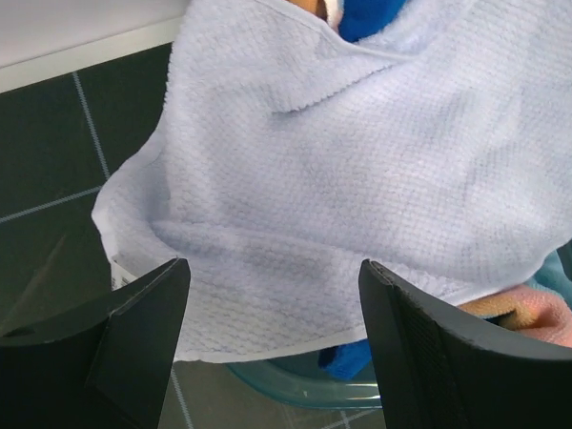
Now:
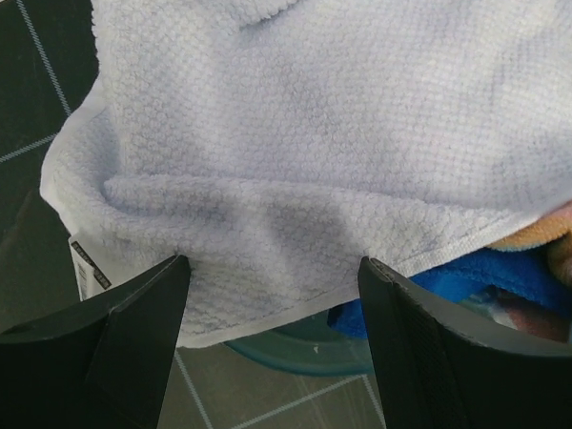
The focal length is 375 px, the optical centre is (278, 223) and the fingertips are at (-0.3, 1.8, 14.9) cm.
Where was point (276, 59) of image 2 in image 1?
[299, 142]
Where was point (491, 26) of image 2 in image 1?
[468, 138]
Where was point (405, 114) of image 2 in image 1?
[397, 201]
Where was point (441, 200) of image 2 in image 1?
[421, 268]
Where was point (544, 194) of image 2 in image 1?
[500, 276]
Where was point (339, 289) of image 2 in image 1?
[336, 335]
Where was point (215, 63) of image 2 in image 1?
[250, 138]
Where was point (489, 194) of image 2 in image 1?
[458, 271]
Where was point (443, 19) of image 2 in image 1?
[432, 128]
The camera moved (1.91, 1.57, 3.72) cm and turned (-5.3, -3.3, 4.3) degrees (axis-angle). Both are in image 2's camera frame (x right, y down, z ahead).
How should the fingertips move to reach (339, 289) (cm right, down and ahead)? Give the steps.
In image 1: (336, 335)
Lens distortion: small
Corrected for the turn = (336, 335) rotated by (5.3, 3.3, -4.3) degrees = (364, 294)
Parallax in x = 364 - 339 = 25 px
Pixels from centre = 364 - 278 = 86 px
Depth = (focal length * move right - pixels from centre * move ahead) / parallax = (375 * 1.91 - 86 * 3.72) / 25 = (716.25 - 319.92) / 25 = 396.33 / 25 = 15.9 cm
Right of the camera = (x - centre x) * depth / focal length = (339 - 278) * 15.9 / 375 = 2.6 cm
Down from the camera = (y - centre y) * depth / focal length = (289 - 223) * 15.9 / 375 = 2.8 cm
From the fingertips = (right, down, depth) - fingertips = (2.6, 2.8, 15.9) - (-0.3, 1.8, 14.9) = (2.9, 1.0, 1.0) cm
Would closing now pinch that exact spot? maybe
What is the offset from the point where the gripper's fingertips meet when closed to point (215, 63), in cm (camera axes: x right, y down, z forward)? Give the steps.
In image 1: (250, 138)
Lens distortion: small
Corrected for the turn = (250, 138) rotated by (5.3, 3.3, -4.3) degrees = (263, 103)
Parallax in x = 263 - 215 = 48 px
Pixels from centre = 263 - 278 = -15 px
Depth = (focal length * move right - pixels from centre * move ahead) / parallax = (375 * 1.91 - (-15) * 3.72) / 48 = (716.25 - (-55.8)) / 48 = 772.05 / 48 = 16.1 cm
Right of the camera = (x - centre x) * depth / focal length = (215 - 278) * 16.1 / 375 = -2.7 cm
Down from the camera = (y - centre y) * depth / focal length = (63 - 223) * 16.1 / 375 = -6.9 cm
From the fingertips = (right, down, depth) - fingertips = (-2.7, -6.9, 16.1) - (-0.3, 1.8, 14.9) = (-2.4, -8.7, 1.2) cm
Would closing now pinch that exact spot? no
